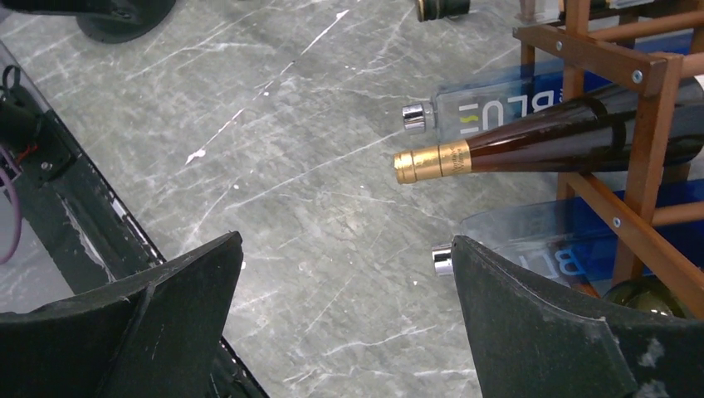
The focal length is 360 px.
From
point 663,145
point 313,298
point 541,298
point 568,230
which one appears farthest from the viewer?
point 313,298

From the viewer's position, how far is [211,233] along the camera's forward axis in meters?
0.477

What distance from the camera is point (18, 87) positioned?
58.6 centimetres

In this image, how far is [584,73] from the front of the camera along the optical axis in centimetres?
30.0

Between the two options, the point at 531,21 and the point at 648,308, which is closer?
the point at 648,308

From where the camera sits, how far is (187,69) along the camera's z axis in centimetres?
55.5

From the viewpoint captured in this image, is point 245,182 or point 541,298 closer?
point 541,298

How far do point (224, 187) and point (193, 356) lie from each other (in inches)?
16.19

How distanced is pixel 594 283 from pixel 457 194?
16.8 centimetres

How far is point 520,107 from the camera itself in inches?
14.06

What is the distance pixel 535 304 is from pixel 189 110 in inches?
22.13

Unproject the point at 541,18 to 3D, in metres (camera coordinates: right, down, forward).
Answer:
(0.171, -0.167, 0.333)

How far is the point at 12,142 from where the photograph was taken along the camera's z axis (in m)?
0.530

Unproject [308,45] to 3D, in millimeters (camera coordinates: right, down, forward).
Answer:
(-74, -225, 531)

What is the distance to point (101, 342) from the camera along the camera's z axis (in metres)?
0.070

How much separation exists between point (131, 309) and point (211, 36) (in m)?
0.590

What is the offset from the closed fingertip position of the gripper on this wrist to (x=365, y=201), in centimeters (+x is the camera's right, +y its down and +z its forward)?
(1.5, -1.3, 30.5)

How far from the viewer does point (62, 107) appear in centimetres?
57.7

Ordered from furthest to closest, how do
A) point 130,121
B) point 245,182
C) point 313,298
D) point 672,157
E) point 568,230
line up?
point 130,121
point 245,182
point 313,298
point 568,230
point 672,157

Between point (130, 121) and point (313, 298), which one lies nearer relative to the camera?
point (313, 298)

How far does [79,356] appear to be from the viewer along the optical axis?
6.4 centimetres

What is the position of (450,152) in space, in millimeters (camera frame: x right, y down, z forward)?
(76, -37, 297)

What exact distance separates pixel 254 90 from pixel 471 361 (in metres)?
0.453

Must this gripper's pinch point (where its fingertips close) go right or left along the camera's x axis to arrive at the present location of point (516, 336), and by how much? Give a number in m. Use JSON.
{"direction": "right", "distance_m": 0.044}

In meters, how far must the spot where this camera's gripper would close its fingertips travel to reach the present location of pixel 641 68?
0.207

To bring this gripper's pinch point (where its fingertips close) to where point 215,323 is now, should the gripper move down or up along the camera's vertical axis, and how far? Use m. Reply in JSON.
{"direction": "down", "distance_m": 0.025}

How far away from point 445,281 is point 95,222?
0.488m
